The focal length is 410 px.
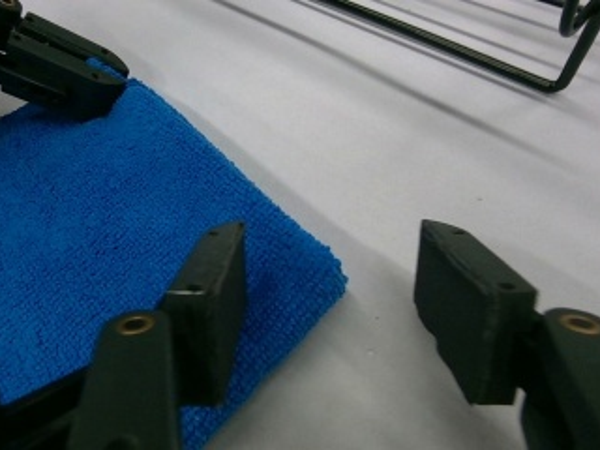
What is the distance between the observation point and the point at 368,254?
5.08 inches

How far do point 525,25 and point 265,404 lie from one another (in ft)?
0.570

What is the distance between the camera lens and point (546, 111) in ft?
0.471

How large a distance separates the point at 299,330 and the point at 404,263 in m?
0.046

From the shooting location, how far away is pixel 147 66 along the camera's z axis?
0.633 feet

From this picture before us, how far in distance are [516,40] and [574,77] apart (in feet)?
0.091

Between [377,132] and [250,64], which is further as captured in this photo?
[250,64]

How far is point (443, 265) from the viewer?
0.082 m

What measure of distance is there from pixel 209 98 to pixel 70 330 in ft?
0.362

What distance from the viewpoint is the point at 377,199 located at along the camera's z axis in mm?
138

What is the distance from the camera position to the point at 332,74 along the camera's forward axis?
17.0 cm

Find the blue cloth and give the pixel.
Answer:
(42,233)

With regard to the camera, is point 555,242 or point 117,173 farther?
point 117,173

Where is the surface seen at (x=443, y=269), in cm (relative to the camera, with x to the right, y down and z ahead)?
(2.9, 0.9, 8.2)

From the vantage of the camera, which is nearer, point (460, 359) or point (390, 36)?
point (460, 359)

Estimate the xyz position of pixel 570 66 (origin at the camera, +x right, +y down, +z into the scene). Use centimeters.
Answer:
(8.9, -5.2, 13.3)

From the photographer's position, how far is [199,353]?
0.068 metres

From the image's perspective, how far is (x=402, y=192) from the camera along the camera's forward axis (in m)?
0.138
